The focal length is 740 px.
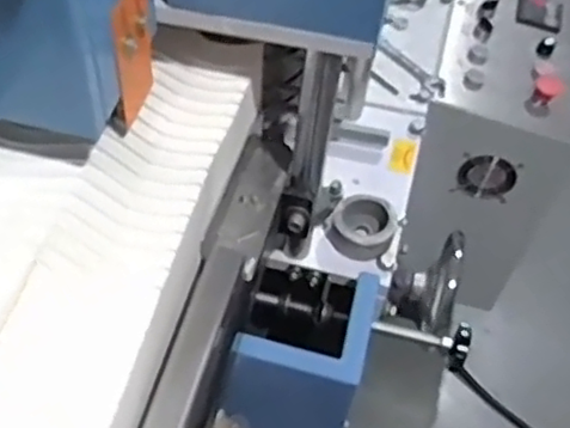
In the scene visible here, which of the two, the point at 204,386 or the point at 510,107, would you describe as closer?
the point at 204,386

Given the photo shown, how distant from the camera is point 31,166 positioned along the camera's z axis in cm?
66.6

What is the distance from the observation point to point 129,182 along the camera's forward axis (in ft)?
2.161

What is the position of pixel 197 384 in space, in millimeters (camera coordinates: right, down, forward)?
(-79, 150, 630)

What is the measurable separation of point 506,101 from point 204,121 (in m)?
0.619

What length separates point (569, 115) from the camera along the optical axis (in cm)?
116.9

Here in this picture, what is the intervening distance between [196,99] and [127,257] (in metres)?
0.198

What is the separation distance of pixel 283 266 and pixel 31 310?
41.5cm

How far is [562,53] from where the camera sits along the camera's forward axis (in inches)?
48.36

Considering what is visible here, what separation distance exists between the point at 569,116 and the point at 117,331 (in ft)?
2.800

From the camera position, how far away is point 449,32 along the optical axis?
125.1cm

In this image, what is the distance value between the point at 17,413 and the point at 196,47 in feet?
1.411

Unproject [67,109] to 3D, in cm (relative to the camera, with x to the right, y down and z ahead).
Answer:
(-18.0, -8.4, 59.6)

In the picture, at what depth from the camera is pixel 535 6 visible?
1.311 meters

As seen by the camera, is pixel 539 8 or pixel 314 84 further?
pixel 539 8

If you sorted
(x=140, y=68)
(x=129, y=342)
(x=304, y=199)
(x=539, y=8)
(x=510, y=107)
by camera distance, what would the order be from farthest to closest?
(x=539, y=8) > (x=510, y=107) > (x=304, y=199) > (x=140, y=68) > (x=129, y=342)

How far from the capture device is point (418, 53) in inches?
47.97

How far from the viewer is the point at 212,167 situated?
2.219 feet

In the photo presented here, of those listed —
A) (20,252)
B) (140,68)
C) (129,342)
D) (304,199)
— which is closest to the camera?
(129,342)

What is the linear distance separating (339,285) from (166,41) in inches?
14.09

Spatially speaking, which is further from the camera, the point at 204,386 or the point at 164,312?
the point at 204,386

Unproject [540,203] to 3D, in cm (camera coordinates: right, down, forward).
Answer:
(40.0, -1.0, 124.6)

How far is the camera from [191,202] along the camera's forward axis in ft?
2.102
